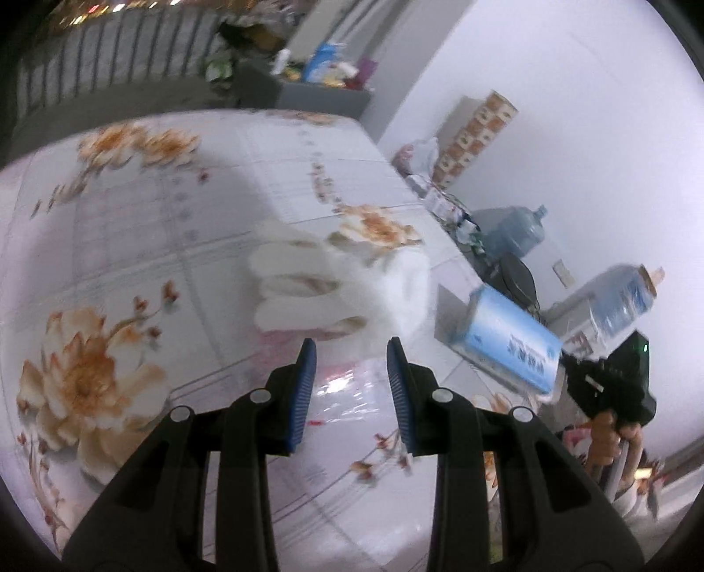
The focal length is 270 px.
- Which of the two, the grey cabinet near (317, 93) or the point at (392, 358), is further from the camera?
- the grey cabinet near (317, 93)
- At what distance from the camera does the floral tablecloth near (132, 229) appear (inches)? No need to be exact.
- 6 in
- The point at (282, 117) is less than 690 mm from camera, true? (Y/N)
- Y
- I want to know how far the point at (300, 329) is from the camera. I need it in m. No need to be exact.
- 0.16 m
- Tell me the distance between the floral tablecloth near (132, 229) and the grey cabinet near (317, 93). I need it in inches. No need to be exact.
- 38 in
